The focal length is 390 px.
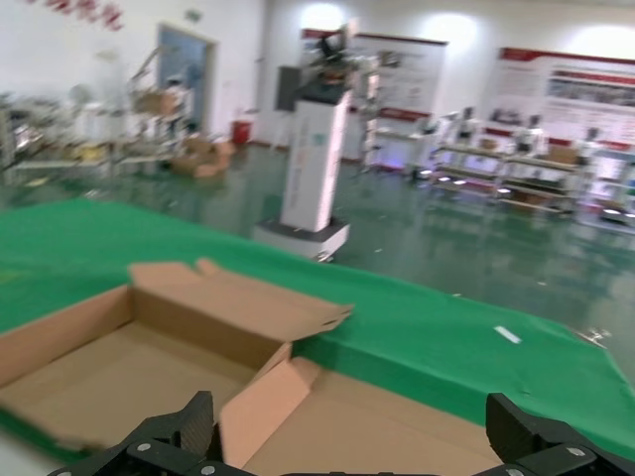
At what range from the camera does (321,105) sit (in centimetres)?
245.7

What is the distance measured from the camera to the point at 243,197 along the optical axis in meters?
4.233

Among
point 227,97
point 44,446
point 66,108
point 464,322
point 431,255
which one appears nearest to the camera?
point 44,446

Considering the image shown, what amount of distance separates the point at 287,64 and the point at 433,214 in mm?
3814

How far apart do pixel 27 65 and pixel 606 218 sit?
7.174m

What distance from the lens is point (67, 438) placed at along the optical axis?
0.300m

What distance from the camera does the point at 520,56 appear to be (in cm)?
545.4

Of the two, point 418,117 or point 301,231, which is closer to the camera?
point 301,231

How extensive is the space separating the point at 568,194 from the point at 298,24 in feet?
15.924

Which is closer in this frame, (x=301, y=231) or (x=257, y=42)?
(x=301, y=231)

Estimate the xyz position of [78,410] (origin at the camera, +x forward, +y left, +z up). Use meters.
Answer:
(0.374, 0.235, -0.165)

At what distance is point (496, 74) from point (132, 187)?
5.140m

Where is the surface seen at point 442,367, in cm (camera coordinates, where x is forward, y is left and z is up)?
(52.8, -16.7, -17.3)

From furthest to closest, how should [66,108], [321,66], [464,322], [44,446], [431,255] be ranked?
[66,108] → [431,255] → [321,66] → [464,322] → [44,446]

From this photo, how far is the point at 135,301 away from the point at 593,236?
17.782ft

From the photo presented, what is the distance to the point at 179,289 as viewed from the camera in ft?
1.875

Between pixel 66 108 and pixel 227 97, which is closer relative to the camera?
pixel 66 108

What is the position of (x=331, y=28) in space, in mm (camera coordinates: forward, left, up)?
(6182, -196, 3398)

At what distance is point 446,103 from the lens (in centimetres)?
590.3

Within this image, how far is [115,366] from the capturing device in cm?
44.2

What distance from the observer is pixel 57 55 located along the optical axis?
4.214 m

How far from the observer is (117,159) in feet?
15.343

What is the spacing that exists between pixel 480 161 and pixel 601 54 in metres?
2.049
